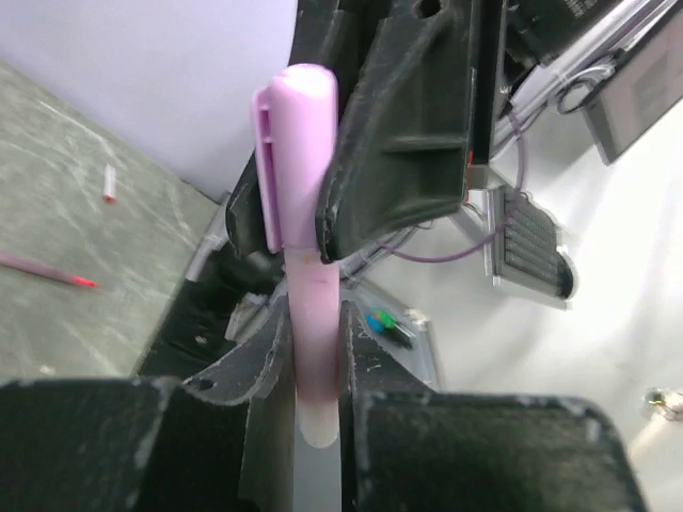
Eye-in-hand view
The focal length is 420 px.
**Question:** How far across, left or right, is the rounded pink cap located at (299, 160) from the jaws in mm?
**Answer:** 3 millimeters left

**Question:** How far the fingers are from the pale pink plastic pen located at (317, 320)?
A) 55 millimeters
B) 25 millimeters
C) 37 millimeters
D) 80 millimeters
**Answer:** C

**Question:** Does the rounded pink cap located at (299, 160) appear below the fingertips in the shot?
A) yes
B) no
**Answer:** B

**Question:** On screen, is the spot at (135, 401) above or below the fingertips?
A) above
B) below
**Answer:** B

